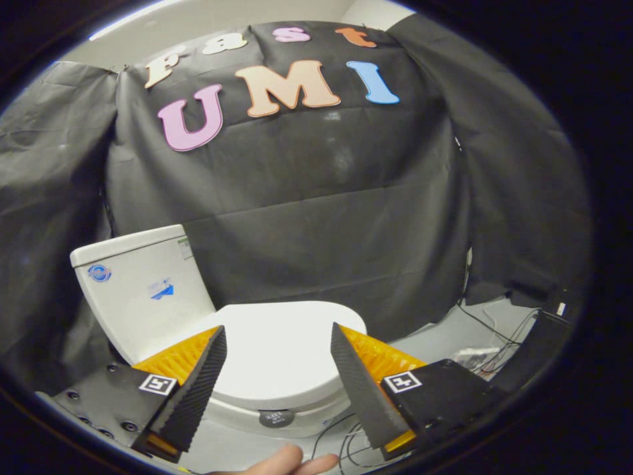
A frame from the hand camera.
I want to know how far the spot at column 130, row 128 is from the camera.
Approximately 22.8 in.

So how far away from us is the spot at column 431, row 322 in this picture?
Approximately 33.3 in.

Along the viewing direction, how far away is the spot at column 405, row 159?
Approximately 31.0 in.

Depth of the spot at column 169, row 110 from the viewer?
Approximately 24.0 in.

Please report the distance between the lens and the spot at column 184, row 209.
Approximately 27.6 in.

